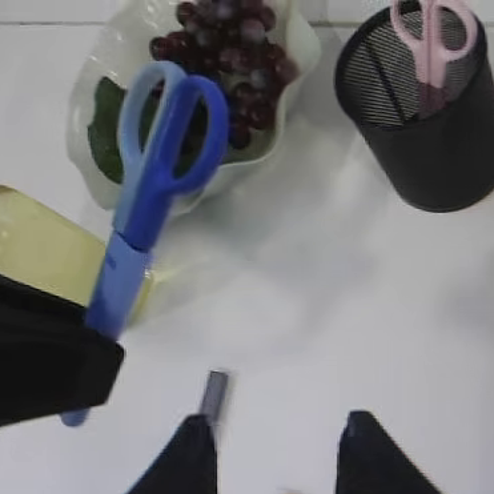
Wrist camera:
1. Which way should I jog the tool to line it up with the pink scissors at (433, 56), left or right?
Right!
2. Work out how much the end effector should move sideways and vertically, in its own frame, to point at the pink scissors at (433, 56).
You'd move 9.4 centimetres right and 4.3 centimetres up.
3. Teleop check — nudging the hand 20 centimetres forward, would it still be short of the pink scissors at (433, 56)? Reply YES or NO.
YES
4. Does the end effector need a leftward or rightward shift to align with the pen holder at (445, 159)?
It's right for the pen holder at (445, 159).
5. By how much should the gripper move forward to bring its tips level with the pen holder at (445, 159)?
Roughly 26.3 centimetres.
